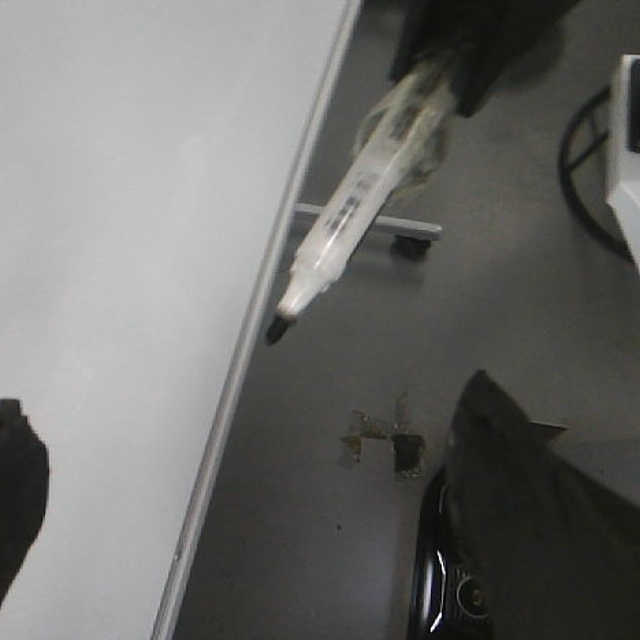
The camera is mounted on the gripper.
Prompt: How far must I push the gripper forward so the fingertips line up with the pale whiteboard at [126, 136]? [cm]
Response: 33.1 centimetres along the approach axis.

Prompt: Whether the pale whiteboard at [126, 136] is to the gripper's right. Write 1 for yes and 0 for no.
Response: 0

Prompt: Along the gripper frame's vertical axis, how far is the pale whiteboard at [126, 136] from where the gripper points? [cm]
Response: Jog 2.1 centimetres up.

